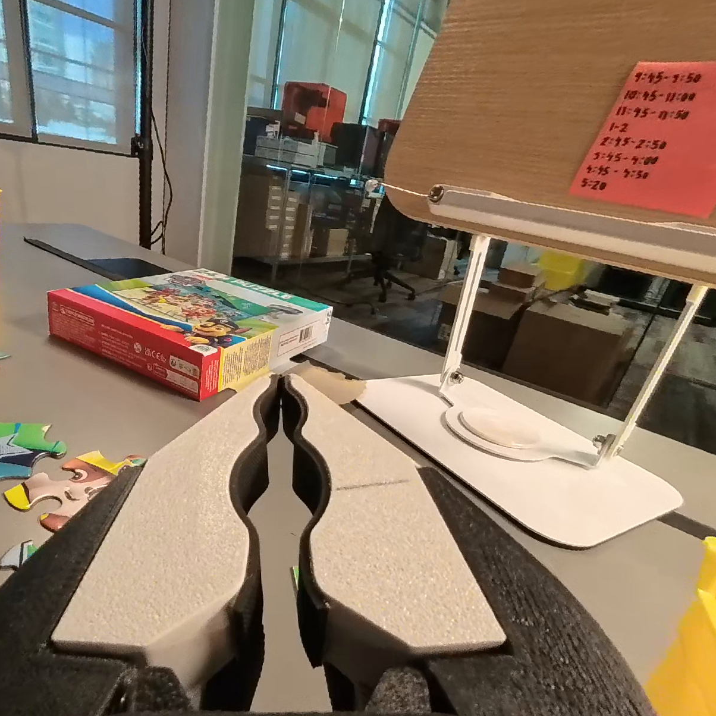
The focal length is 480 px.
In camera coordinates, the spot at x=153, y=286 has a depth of 468 mm.
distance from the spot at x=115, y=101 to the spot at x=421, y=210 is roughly 3597 mm
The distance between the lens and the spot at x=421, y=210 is 412 mm.
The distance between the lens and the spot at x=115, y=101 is 3196 mm.
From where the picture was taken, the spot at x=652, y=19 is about 346 mm away.
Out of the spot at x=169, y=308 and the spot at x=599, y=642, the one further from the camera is the spot at x=169, y=308.
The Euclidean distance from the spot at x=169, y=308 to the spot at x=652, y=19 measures 376 mm.
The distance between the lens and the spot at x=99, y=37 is 3019 mm.
